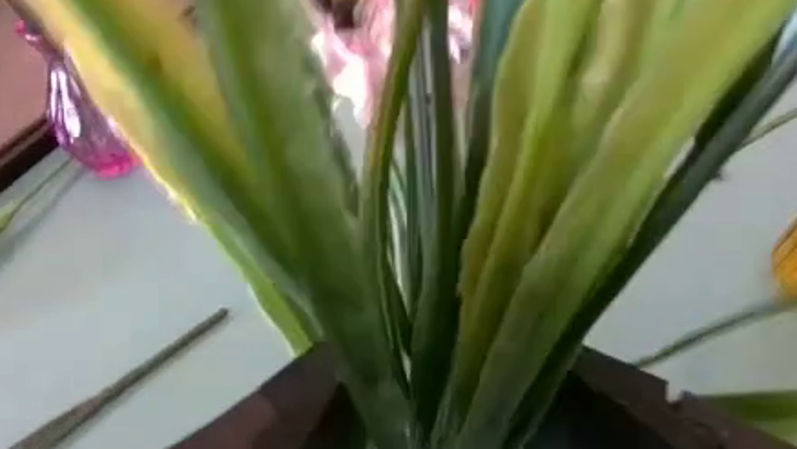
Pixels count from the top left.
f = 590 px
fingertips to the green stems located at [436, 269], full move in tool frame pls
[A] 0.2 inches to the left, 0.9 inches up, 0.8 inches back [B] 0.2 inches to the left, 0.9 inches down, 0.8 inches back
Answer: [A] 0.2 inches to the left, 0.9 inches up, 0.8 inches back
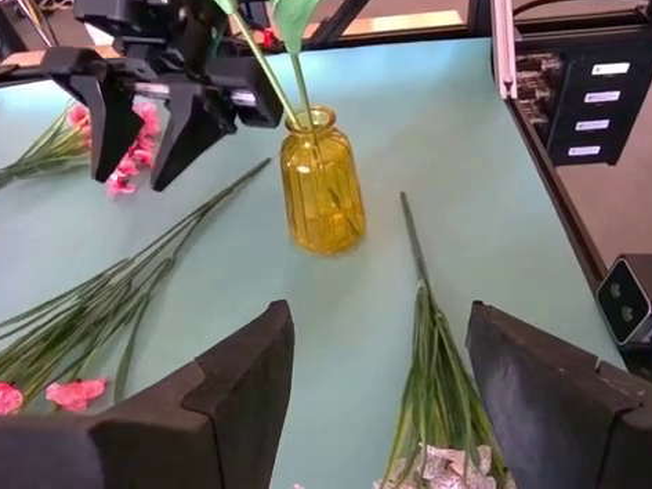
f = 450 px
fingertips to the leafy stem located at [271, 78], full move in tool frame pls
[A] 2.3 inches to the left, 2.3 inches up, 8.9 inches forward [B] 2.3 inches to the left, 2.3 inches down, 8.9 inches forward [C] 2.3 inches to the right, 2.3 inches up, 8.9 inches forward [D] 2.3 inches to the right, 2.3 inches down, 8.9 inches forward
Answer: [A] 2.3 inches to the left, 2.3 inches up, 8.9 inches forward
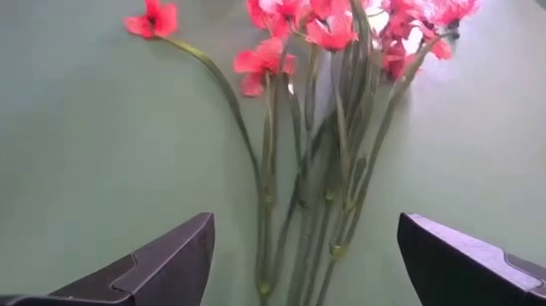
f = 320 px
fingertips to the pink spray located at [335, 117], full move in tool frame pls
[A] 0.7 inches to the right, 0.9 inches down, 3.3 inches forward [B] 0.7 inches to the right, 0.9 inches up, 3.3 inches forward
Answer: [B] 0.7 inches to the right, 0.9 inches up, 3.3 inches forward
